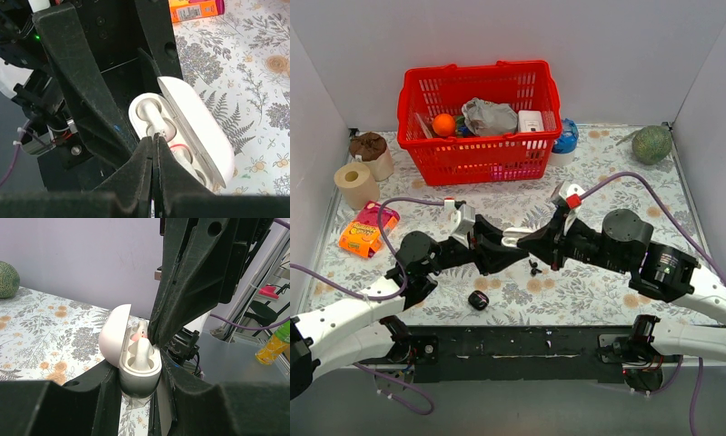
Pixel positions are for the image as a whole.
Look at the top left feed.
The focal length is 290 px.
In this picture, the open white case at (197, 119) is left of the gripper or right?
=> Right.
